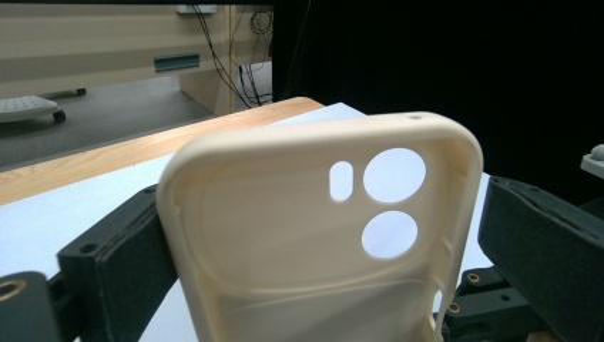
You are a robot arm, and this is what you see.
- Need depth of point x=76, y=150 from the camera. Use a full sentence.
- Seen from the camera, point x=76, y=150 lies at a depth of 1.432 m.
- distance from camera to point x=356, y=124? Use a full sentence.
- The camera is separated from point x=356, y=124 by 0.078 m.
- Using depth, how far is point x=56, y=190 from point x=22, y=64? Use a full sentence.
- distance from point x=56, y=190 to point x=22, y=64 is roughly 1.087 m
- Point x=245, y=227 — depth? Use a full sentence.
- The range from the camera to point x=245, y=227 is 0.089 m.
